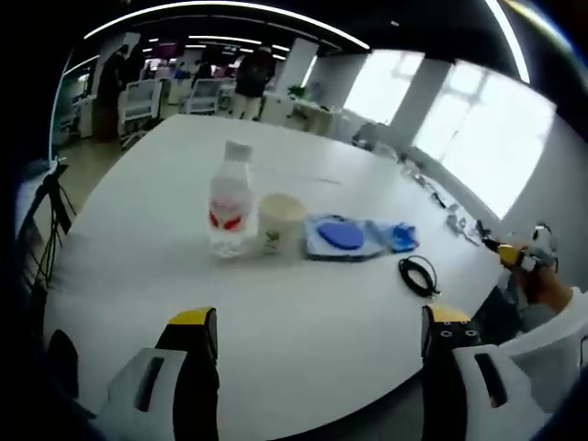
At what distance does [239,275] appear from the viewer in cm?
26.9

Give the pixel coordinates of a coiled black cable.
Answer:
[419, 275]

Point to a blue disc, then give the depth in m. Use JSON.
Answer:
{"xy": [342, 235], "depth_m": 0.413}

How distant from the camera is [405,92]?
2.449m

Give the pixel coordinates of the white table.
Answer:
(139, 230)

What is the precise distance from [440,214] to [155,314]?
1168mm

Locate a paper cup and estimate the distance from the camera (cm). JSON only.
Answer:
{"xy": [281, 223], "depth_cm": 27.6}

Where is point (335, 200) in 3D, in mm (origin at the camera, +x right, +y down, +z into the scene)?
(64, -74, 543)

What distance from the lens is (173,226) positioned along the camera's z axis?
278mm

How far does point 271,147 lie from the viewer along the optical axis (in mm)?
693

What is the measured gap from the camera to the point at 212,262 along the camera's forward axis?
26.6cm

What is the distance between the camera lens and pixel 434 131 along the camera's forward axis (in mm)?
2148

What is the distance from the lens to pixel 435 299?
0.379 meters

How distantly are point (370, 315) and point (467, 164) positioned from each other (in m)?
2.571

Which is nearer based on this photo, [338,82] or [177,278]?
[177,278]

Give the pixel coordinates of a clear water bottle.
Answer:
[230,197]

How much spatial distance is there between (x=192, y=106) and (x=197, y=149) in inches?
86.06

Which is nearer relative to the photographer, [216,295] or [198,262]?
[216,295]

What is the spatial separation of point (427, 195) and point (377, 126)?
5.997ft

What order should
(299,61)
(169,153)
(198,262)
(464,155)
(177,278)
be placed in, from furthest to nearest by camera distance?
1. (299,61)
2. (464,155)
3. (169,153)
4. (198,262)
5. (177,278)

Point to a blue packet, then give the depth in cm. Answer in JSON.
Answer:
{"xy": [400, 237], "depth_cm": 50.2}

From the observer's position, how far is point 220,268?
264 millimetres

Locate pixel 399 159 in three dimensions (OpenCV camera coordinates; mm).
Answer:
(1096, -861, 2216)
